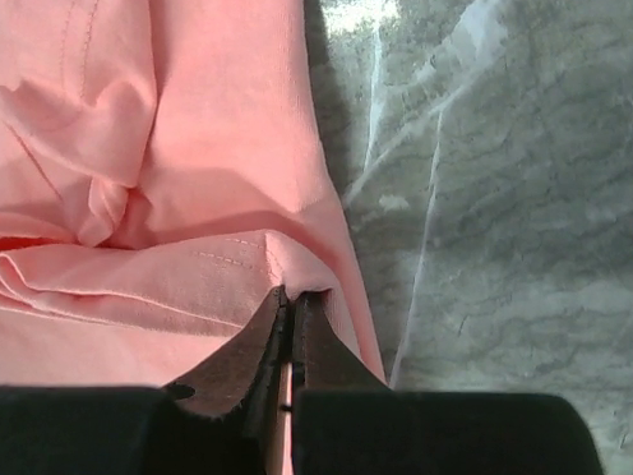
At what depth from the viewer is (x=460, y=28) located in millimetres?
131

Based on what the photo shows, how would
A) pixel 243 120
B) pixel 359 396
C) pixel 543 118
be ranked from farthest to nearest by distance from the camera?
pixel 243 120 → pixel 543 118 → pixel 359 396

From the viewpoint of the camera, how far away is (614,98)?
0.126 metres

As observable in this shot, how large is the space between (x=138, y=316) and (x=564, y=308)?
0.132 meters

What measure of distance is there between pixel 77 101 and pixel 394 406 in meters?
0.161

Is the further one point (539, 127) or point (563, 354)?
point (563, 354)

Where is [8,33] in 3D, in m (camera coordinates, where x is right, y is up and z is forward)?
(-0.107, 0.071, 0.172)

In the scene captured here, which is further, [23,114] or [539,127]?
[23,114]

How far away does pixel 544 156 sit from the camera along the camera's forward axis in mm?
137

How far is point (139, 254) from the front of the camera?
0.172 metres

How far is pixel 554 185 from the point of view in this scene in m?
0.140

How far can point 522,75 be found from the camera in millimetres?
131

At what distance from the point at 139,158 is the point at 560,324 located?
0.487 feet

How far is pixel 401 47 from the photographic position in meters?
0.139

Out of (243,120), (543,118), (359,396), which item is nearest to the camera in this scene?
(359,396)

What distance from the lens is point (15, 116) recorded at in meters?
0.162

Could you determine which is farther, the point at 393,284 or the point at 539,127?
the point at 393,284

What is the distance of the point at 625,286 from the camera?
144 mm

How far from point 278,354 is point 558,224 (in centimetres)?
9.3

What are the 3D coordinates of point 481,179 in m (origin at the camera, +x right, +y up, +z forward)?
(0.048, 0.017, 0.146)

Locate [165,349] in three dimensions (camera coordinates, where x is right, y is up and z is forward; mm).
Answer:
(-63, -46, 208)

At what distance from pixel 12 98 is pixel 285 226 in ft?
0.328

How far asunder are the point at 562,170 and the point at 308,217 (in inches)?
2.94
